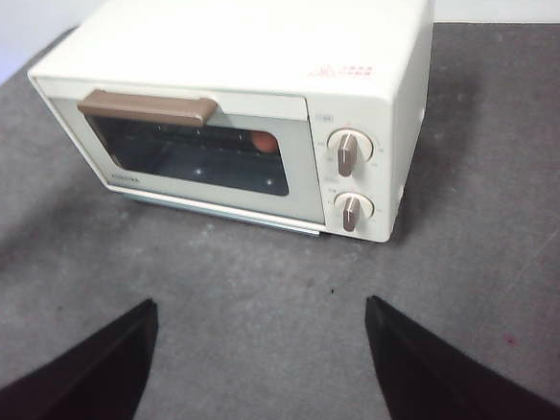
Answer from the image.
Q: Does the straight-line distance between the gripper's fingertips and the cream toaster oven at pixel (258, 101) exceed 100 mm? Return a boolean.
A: True
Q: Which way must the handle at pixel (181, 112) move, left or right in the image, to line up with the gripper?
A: Right.
